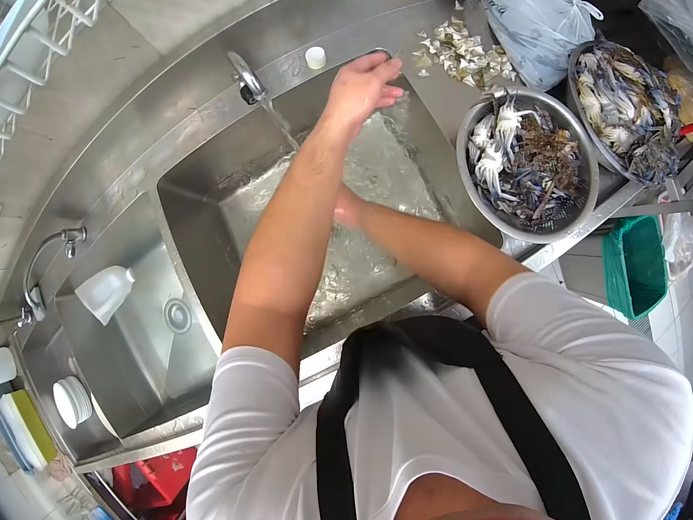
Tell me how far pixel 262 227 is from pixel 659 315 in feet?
7.74

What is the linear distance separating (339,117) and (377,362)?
0.28 meters

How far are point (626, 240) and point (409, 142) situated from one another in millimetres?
1062

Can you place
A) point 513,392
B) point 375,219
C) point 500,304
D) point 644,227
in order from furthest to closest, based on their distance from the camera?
1. point 644,227
2. point 375,219
3. point 500,304
4. point 513,392

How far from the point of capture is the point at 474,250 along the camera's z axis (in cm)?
34.4

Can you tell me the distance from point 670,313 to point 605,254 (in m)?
1.34

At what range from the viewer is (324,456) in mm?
190

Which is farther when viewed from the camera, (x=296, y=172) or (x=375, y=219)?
(x=375, y=219)

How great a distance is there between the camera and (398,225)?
43.6 cm

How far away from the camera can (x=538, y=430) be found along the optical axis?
143 millimetres

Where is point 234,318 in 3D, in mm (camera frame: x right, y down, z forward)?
(-115, 59, 298)

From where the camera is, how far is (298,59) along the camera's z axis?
56.4 cm

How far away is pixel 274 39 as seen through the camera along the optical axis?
0.50 meters

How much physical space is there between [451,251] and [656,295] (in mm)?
1418

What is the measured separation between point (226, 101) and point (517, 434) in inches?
29.04

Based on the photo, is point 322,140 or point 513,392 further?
point 322,140

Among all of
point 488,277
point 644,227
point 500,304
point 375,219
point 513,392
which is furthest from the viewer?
point 644,227

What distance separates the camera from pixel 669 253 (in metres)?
0.73

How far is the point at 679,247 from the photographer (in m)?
0.69

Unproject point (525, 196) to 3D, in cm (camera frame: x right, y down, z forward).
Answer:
(30.7, -10.9, 46.5)

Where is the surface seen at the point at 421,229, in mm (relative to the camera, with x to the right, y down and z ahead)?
(101, -42, 409)

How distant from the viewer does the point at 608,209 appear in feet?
1.57

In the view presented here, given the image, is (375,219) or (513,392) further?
(375,219)
